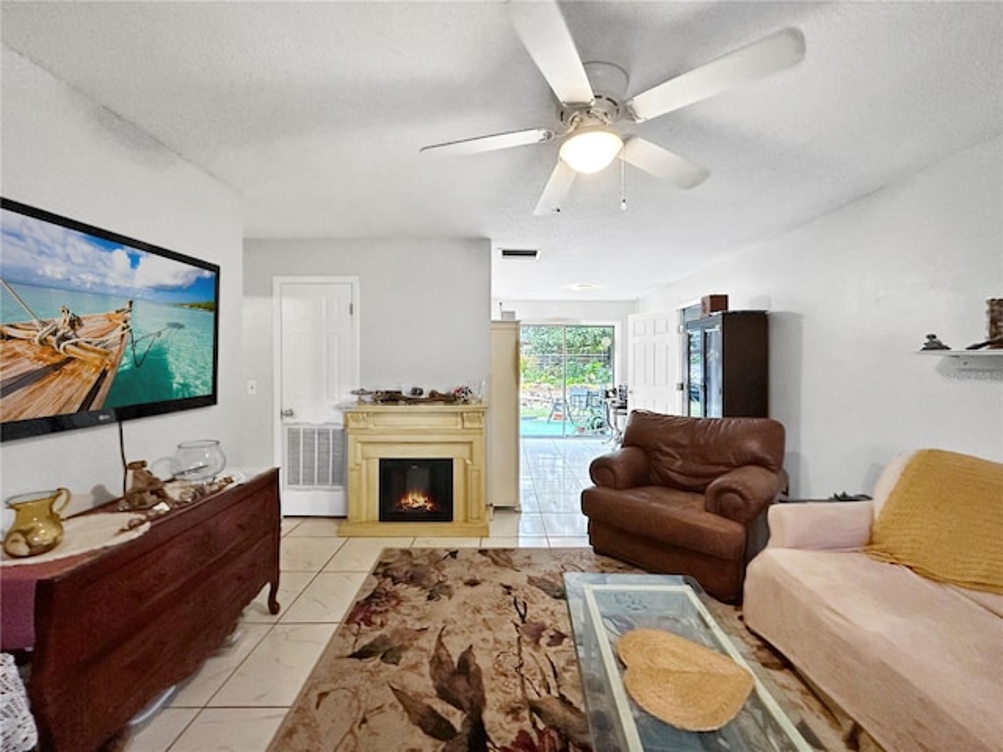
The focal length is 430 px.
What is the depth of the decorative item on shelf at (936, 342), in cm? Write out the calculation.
Opposite edges: (920, 348), (951, 348)
Real size: about 15.4 cm
Apparent size = 951 - 920 = 31 px
Depth = focal length * real size / apparent size = 430 * 15.4 / 31 = 213.6 cm
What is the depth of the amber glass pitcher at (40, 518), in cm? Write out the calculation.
Opposite edges: (36, 491), (36, 556)
Real size: about 19.4 cm
Apparent size = 556 - 491 = 65 px
Depth = focal length * real size / apparent size = 430 * 19.4 / 65 = 128.3 cm
